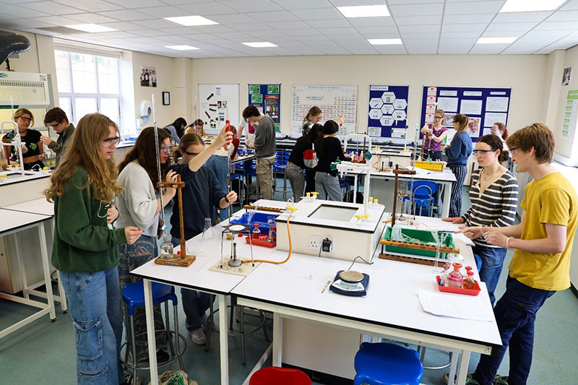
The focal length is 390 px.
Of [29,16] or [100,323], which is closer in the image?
[100,323]

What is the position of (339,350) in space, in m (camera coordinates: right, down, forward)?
(0.28, 0.87, 2.14)

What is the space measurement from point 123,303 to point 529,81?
7710mm

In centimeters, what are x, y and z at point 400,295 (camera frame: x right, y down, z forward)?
(51, 47, 177)

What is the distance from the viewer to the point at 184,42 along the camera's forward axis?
21.6 feet

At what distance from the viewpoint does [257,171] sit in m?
5.69

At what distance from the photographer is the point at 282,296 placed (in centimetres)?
174

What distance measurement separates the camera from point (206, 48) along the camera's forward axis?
7277 mm

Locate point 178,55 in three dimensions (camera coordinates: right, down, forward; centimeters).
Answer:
(-243, -301, 853)

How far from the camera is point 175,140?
6.08 metres

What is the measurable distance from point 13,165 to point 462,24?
5.19 m

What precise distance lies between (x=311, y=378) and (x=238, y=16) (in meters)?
3.94

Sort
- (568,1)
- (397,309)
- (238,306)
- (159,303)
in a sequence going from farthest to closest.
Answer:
1. (568,1)
2. (238,306)
3. (159,303)
4. (397,309)

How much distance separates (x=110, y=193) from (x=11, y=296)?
2160 mm

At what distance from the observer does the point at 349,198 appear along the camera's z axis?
6070 mm

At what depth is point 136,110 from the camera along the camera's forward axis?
7.95m

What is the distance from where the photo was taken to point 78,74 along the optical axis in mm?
7109

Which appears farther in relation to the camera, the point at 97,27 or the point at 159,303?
the point at 97,27

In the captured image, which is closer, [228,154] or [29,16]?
[228,154]

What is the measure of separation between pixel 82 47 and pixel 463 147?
6.58 metres

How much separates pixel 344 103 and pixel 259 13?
4050mm

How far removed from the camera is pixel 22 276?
3.16 m

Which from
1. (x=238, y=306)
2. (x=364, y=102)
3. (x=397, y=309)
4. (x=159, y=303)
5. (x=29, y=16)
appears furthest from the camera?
(x=364, y=102)
